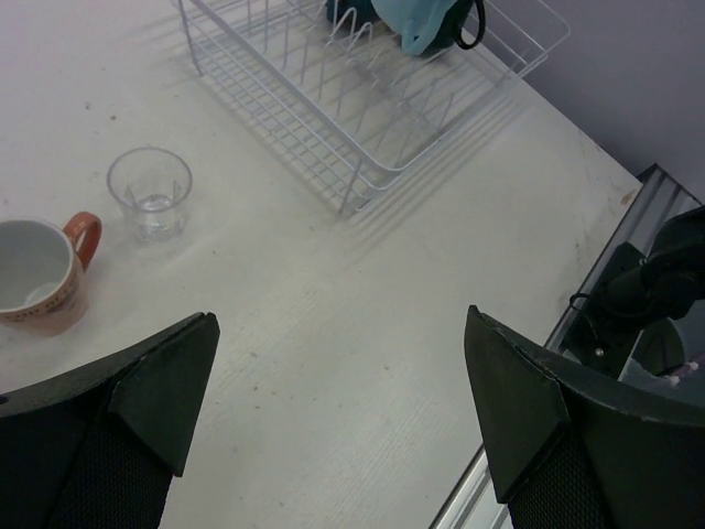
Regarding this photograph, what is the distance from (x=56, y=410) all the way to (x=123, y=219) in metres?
0.372

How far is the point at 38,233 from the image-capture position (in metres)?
0.296

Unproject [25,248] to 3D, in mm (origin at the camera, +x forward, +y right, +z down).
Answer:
(304, -239, -14)

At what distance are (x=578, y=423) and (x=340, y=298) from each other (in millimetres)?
353

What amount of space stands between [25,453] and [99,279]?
35.0cm

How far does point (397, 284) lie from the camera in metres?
0.455

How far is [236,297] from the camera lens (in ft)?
1.306

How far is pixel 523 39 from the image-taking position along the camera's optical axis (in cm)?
69.0

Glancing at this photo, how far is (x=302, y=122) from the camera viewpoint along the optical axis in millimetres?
497

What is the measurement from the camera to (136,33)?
488 mm

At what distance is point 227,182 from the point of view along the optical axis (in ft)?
1.456

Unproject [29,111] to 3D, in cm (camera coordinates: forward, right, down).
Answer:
(41.1, -32.0, -15.1)

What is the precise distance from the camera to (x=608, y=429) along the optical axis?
71 mm

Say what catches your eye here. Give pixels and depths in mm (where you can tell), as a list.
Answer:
- clear glass tumbler (151, 193)
- salmon-pink mug (39, 276): 333 mm

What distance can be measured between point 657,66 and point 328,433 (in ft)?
2.186

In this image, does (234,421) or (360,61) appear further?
(360,61)

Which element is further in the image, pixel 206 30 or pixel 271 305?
pixel 206 30

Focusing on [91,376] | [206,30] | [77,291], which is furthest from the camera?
[206,30]
